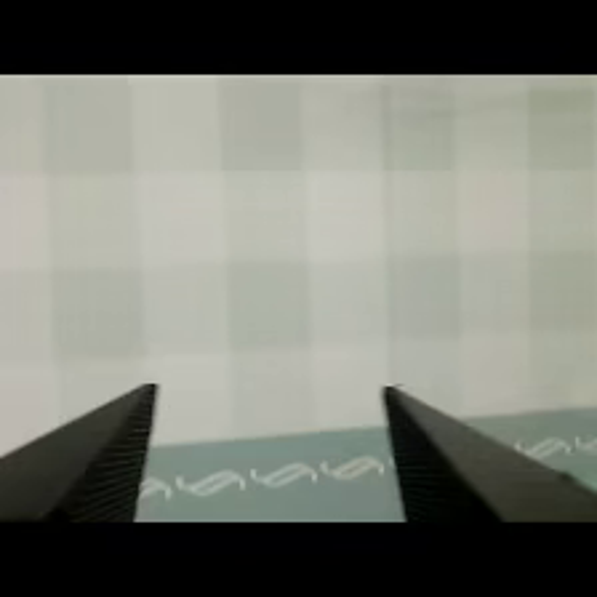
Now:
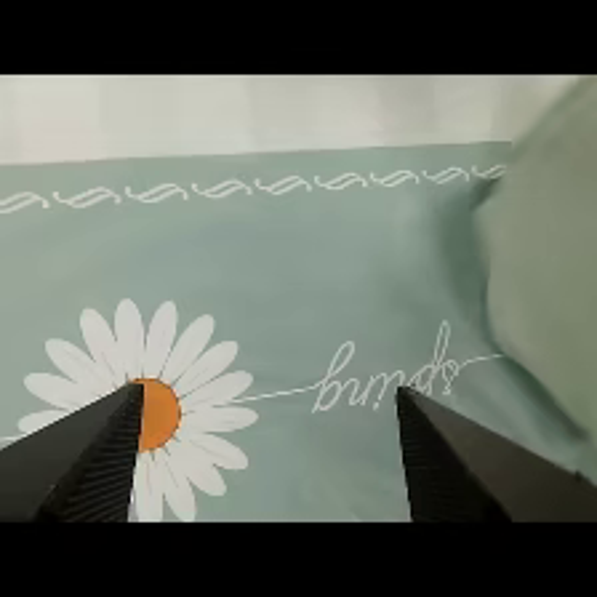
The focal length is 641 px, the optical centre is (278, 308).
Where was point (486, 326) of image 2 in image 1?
out of view
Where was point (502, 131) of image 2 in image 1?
out of view
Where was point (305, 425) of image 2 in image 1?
out of view
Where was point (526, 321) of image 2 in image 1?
out of view
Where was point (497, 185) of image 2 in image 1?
out of view
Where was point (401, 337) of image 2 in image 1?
out of view
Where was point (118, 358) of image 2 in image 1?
out of view
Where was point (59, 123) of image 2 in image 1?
[191, 396]
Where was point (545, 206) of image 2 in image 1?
out of view
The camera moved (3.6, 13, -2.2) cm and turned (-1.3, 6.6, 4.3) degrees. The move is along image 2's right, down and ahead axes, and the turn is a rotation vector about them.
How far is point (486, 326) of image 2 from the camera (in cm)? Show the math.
In image 1: out of view, so can't triangulate
Estimated depth ≈ 39.7 cm
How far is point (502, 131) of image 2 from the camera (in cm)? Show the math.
In image 1: out of view, so can't triangulate
Estimated depth ≈ 39.9 cm
